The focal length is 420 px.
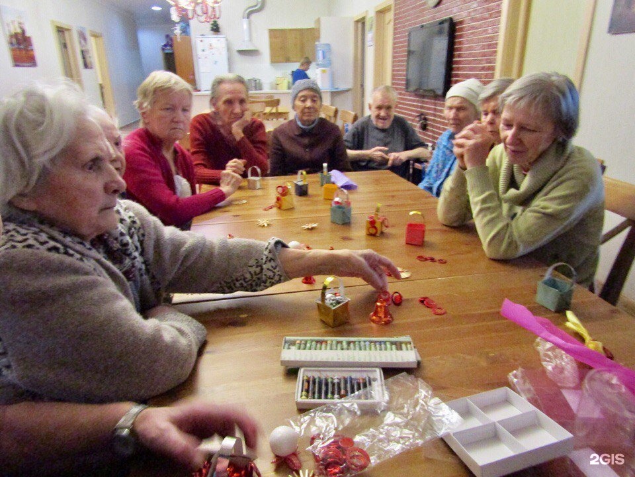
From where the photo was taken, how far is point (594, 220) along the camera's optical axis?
1.31m

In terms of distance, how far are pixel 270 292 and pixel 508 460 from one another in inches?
27.5

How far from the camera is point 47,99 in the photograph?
72cm

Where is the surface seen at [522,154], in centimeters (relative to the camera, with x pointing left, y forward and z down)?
(-65, 133, -27)

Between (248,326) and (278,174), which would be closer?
(248,326)

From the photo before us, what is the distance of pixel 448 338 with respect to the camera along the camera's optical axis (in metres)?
0.90

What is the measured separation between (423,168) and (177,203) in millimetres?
2023

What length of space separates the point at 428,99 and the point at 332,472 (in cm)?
482

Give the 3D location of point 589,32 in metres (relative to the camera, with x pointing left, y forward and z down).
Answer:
(-1.58, 2.43, -1.19)

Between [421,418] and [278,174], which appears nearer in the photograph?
[421,418]

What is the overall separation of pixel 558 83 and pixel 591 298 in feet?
2.05

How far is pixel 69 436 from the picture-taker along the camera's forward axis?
65 cm

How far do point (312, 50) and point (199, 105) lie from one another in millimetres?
2502

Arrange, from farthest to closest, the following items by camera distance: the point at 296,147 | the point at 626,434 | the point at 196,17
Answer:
the point at 196,17
the point at 296,147
the point at 626,434

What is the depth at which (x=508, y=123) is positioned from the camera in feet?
4.30

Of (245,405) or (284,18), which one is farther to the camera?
(284,18)

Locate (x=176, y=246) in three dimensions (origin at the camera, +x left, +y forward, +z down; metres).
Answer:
(0.37, 1.09, 0.02)

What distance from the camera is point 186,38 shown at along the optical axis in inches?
353

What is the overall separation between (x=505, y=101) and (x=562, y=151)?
0.76 feet

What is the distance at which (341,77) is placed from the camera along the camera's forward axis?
732cm

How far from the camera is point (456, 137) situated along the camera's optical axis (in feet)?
4.77

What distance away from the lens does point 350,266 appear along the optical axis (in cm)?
110

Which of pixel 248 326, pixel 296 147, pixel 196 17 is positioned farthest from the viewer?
pixel 196 17
